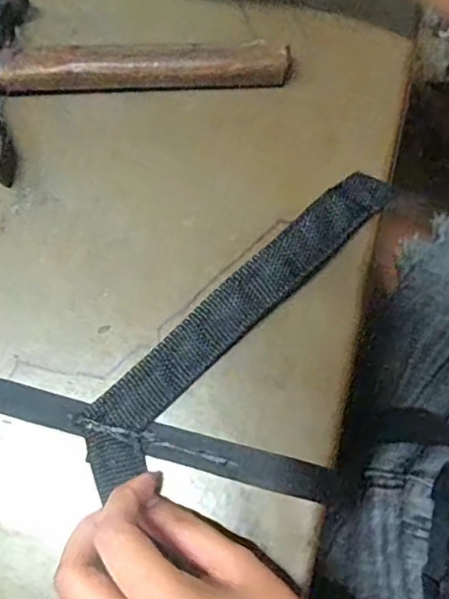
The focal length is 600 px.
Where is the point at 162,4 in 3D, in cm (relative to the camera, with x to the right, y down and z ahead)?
(-3.9, -18.6, 37.5)

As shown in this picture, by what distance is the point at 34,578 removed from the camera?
274 millimetres

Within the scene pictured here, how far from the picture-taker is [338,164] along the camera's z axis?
340 mm

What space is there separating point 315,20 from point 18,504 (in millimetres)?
320

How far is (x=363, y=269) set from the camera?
0.329 meters

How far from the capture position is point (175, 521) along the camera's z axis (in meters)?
0.267

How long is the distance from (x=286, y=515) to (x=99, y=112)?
24.4 cm

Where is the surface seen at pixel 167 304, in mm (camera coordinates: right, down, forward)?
(-31, 2, 314)

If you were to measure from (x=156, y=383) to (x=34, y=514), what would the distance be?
0.084m

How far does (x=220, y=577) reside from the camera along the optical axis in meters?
0.247

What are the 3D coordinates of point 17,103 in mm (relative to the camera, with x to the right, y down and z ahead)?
(-123, -116, 347)

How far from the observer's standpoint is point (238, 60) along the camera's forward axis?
1.099 feet

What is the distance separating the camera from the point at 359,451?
0.414 metres

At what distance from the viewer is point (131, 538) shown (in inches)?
9.20

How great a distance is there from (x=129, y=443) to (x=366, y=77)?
246 mm

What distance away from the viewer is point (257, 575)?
9.83 inches
